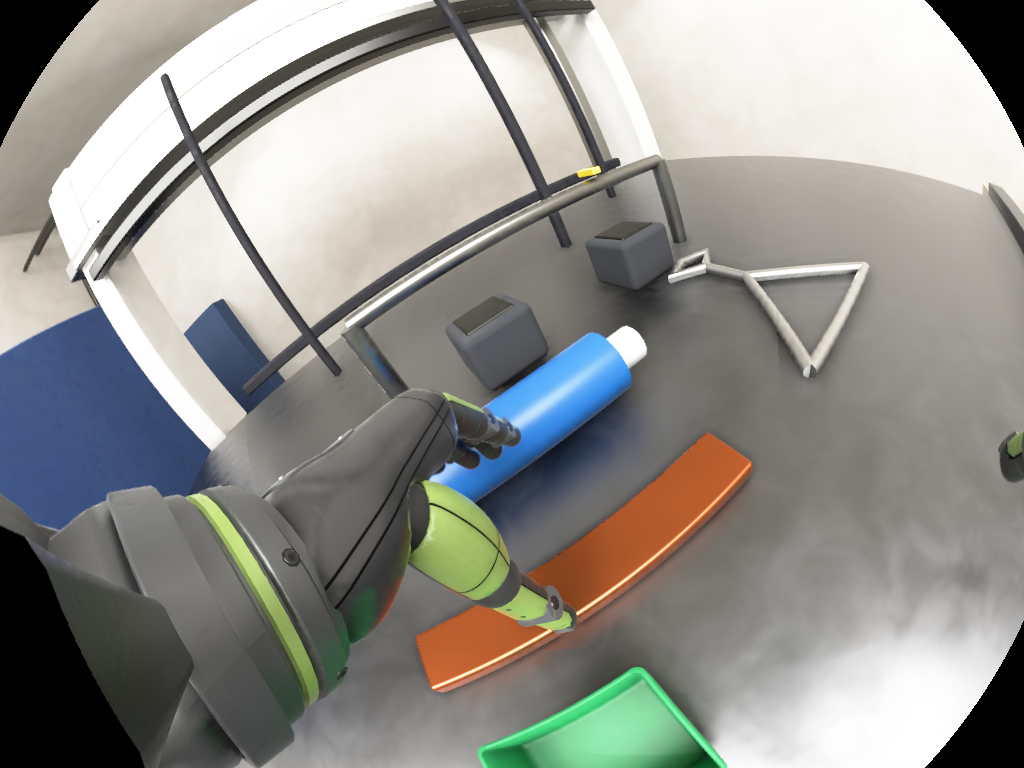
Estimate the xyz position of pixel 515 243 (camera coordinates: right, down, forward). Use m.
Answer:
(0.011, -0.444, 1.012)

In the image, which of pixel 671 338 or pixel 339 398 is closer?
pixel 671 338

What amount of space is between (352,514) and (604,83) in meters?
1.872

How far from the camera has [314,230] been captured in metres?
2.675

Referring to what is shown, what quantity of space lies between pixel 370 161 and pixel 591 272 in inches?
126.27

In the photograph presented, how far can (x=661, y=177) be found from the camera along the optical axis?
0.473 metres

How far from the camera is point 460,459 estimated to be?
217 mm

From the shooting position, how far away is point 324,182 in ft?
8.266

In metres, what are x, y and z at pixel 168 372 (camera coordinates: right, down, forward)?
(-1.304, -0.044, 0.818)

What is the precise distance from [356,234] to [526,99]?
7.980 ft

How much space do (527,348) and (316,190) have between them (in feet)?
11.011

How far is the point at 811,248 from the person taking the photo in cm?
35.8

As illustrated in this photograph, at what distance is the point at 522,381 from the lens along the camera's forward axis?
1.004ft

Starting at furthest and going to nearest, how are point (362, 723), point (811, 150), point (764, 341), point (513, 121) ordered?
point (811, 150) > point (513, 121) > point (764, 341) > point (362, 723)

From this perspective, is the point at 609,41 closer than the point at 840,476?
No

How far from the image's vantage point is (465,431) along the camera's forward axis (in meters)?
0.161

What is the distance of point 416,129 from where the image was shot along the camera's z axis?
104.37 inches

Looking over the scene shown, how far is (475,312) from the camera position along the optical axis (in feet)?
1.451

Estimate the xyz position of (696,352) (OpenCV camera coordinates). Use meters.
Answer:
(0.198, -0.034, 0.327)

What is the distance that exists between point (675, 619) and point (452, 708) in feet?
0.544

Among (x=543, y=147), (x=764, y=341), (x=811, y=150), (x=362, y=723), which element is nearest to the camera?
(x=362, y=723)

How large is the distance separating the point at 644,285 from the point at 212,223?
3.811 metres

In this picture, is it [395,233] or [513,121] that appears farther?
[395,233]
